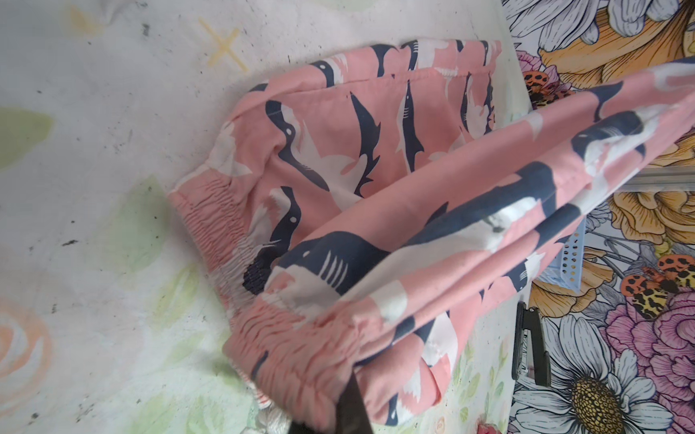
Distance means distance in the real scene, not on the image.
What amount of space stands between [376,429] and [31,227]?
313 millimetres

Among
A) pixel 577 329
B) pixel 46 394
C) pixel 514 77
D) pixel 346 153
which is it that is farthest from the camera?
pixel 577 329

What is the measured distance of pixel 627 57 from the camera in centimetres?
51.1

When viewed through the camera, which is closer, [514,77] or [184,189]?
[184,189]

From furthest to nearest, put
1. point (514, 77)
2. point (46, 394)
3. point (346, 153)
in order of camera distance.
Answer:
1. point (514, 77)
2. point (346, 153)
3. point (46, 394)

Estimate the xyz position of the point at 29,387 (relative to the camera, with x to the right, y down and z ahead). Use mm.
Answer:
(-137, 69, 107)

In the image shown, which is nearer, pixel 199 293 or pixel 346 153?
pixel 199 293

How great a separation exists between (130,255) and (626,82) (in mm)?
279

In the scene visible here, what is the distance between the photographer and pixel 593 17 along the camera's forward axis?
47.3cm

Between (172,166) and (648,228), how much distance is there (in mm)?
976

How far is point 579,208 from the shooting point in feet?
0.438

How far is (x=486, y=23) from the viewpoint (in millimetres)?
436

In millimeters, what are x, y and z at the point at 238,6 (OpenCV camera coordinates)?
(-68, -122, 163)

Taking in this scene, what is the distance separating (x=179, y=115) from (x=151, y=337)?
114 mm

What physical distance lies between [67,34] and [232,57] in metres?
0.075

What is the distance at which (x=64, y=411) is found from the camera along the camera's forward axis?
0.115m

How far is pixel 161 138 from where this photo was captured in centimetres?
13.7

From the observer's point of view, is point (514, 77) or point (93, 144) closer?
point (93, 144)

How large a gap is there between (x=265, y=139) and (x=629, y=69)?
2.301 feet

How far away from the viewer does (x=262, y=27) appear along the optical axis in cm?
17.5

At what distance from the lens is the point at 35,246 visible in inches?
4.20

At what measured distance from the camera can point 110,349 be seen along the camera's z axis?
4.96 inches

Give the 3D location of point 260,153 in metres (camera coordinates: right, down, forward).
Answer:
(-0.054, -0.036, 0.161)
